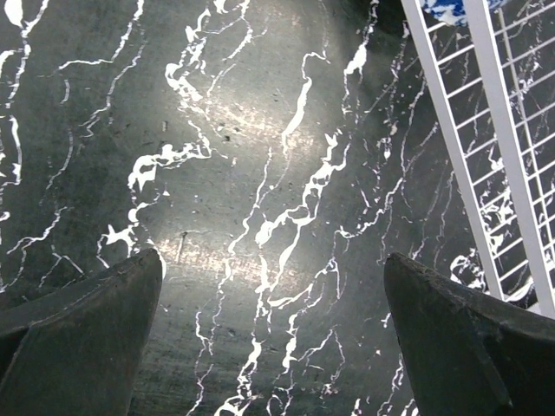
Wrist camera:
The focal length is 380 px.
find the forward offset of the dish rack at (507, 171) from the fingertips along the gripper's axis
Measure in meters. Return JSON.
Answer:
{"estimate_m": 0.105}
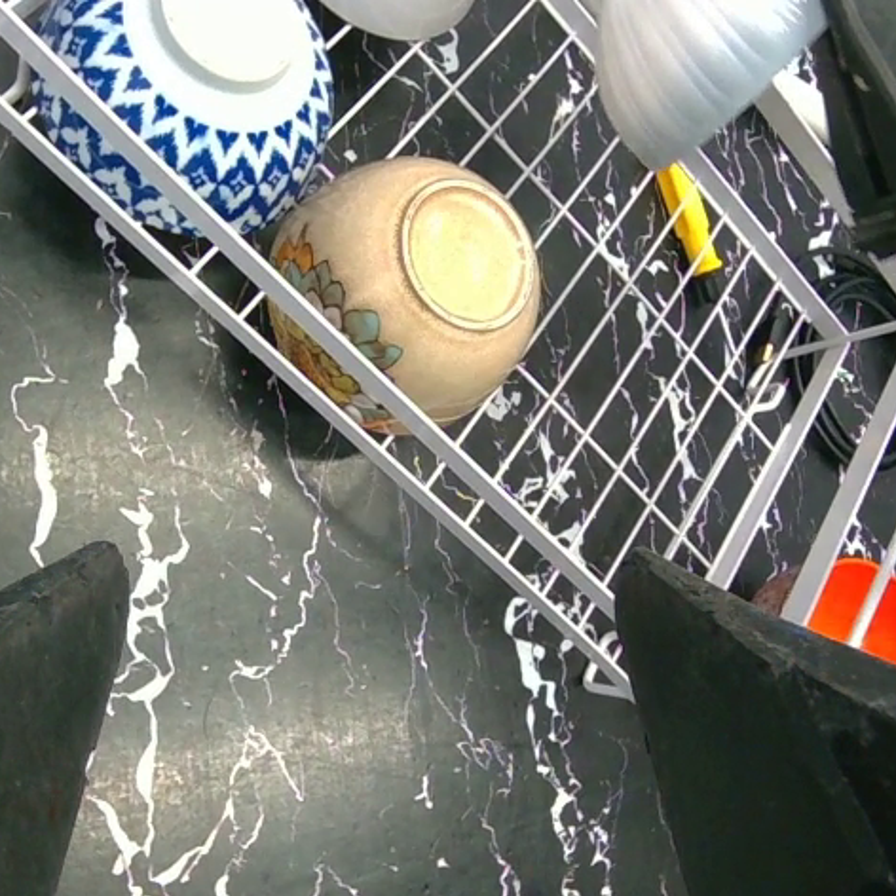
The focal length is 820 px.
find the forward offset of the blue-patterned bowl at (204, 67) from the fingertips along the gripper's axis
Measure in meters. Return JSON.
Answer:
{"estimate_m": 0.193}
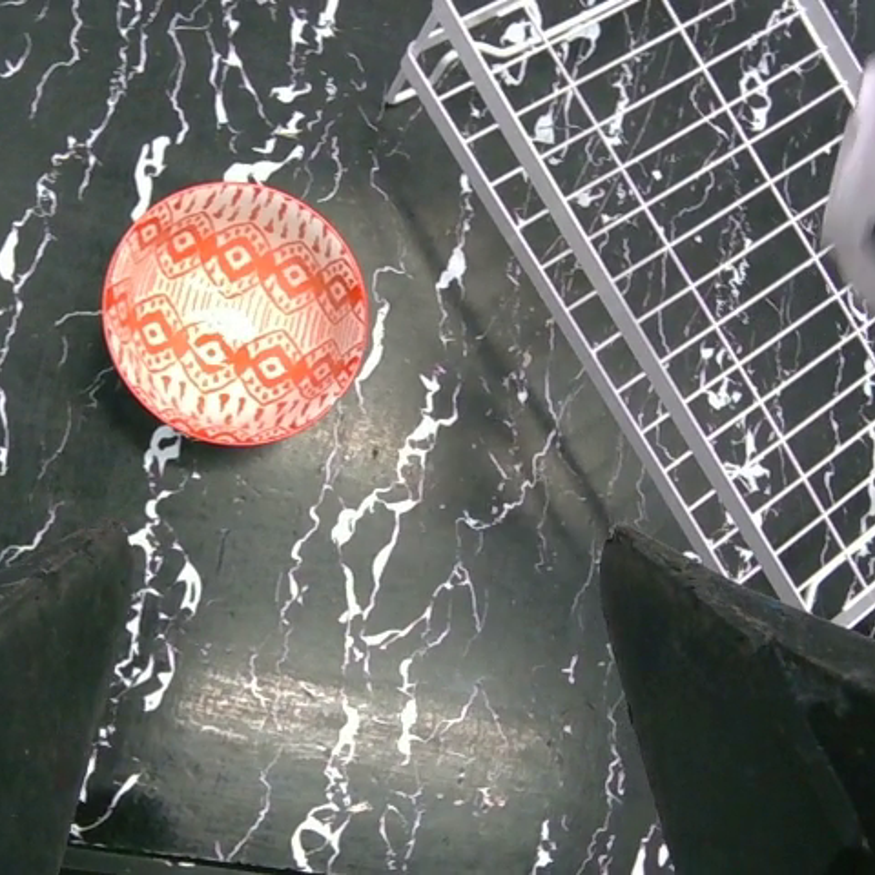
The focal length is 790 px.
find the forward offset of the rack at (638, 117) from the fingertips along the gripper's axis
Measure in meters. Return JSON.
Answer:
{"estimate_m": 0.397}
